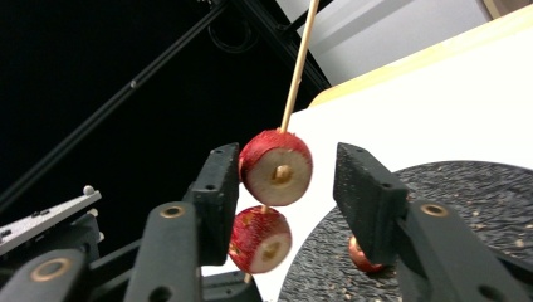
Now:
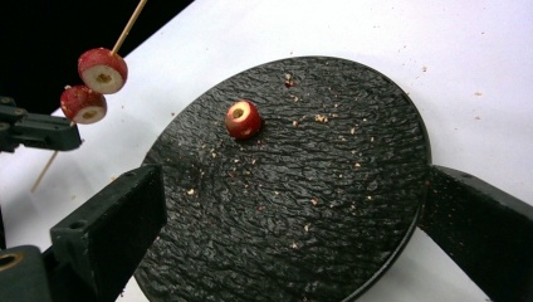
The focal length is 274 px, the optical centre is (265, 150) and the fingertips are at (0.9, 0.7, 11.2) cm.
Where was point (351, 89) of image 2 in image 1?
[486, 192]
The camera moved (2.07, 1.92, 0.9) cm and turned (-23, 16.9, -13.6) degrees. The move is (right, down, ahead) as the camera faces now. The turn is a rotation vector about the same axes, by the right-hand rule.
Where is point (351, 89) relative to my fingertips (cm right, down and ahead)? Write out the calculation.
Match in image 1: (486, 192)
Lens distortion: small
With the camera's turn undone = (486, 192) rotated by (23, -16.9, 13.6) degrees = (373, 117)
Disparity in y = 117 - 89 = 28 px
Pixels from centre = 117 - 150 = -33 px
Depth = (focal length * move down - pixels from centre * move ahead) / disparity = (274 * 1.92 - (-33) * 0.9) / 28 = (526.08 - (-29.7)) / 28 = 555.78 / 28 = 19.8 cm
Right of the camera = (x - centre x) * depth / focal length = (351 - 265) * 19.8 / 274 = 6.2 cm
Down from the camera = (y - centre y) * depth / focal length = (89 - 150) * 19.8 / 274 = -4.4 cm
From the fingertips = (right, down, depth) - fingertips = (6.2, -4.4, 19.8) - (0.9, 0.7, 11.2) = (5.3, -5.1, 8.6) cm
Would the fingertips close on that exact spot? no
